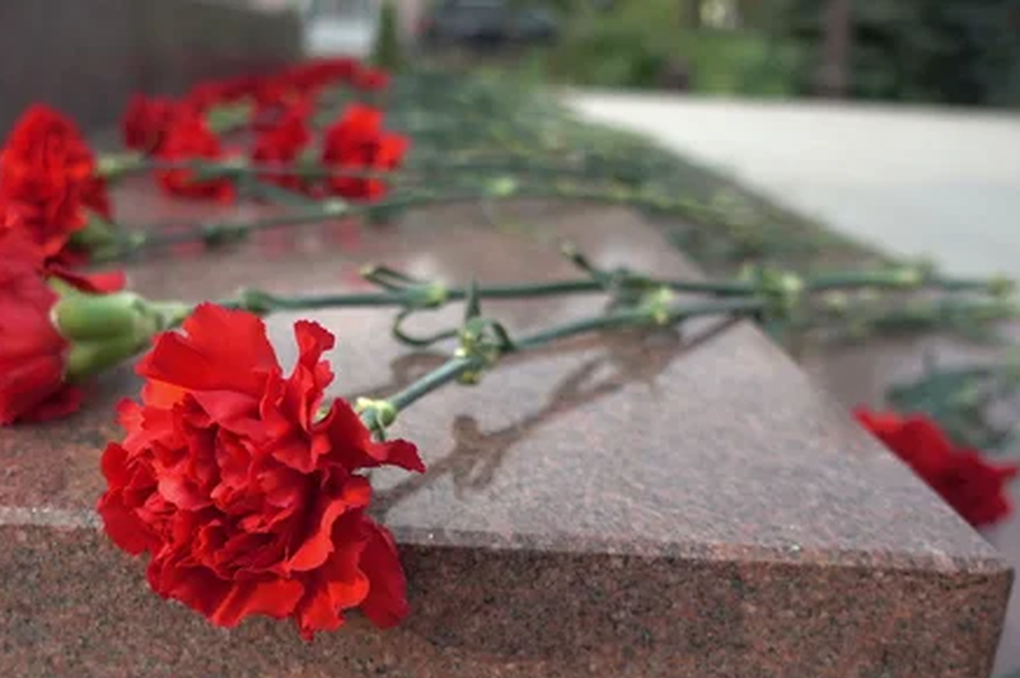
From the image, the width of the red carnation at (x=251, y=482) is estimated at 0.070 m.
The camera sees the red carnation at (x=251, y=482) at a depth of 0.309 m.
